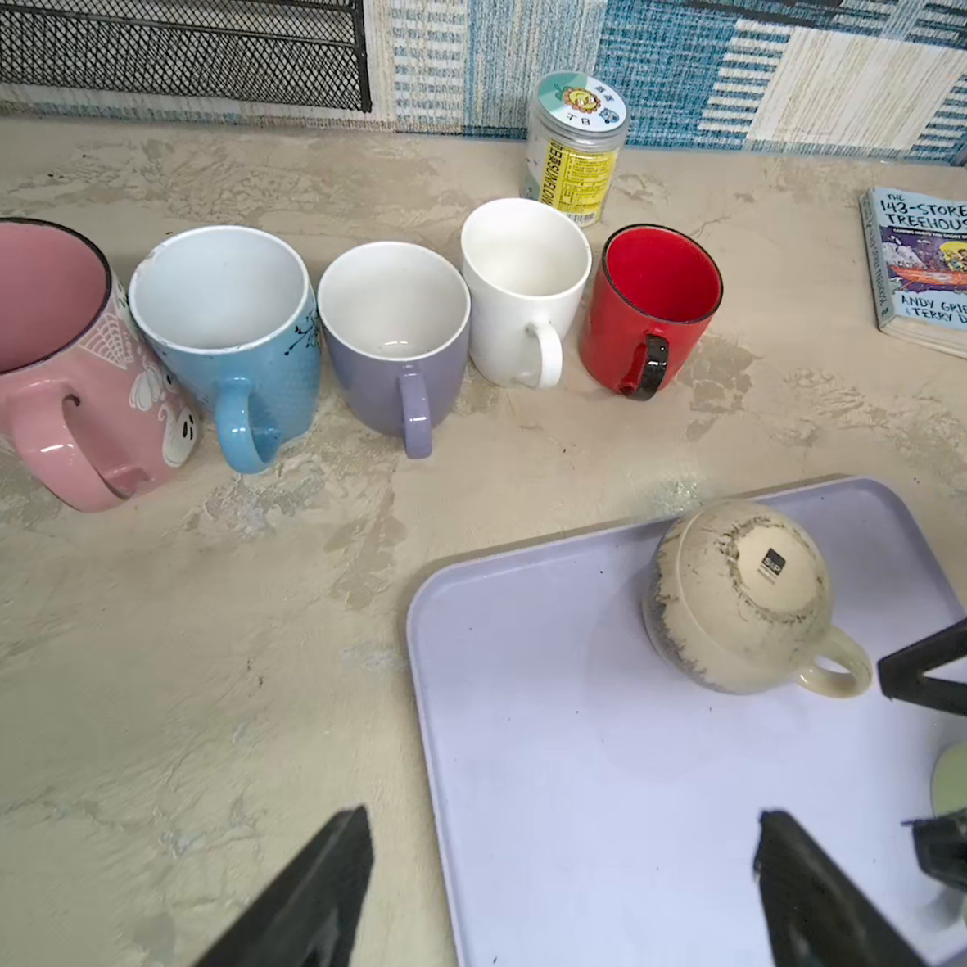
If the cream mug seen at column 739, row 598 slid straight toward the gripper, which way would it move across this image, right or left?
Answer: Left.
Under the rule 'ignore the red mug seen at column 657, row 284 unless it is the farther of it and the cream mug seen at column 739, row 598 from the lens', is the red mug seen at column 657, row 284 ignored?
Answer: No.
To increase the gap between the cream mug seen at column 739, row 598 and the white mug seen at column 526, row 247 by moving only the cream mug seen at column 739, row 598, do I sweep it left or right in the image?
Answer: Right.
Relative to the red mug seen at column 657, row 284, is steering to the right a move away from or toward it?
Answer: Toward.
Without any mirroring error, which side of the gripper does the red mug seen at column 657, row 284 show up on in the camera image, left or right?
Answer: Right.
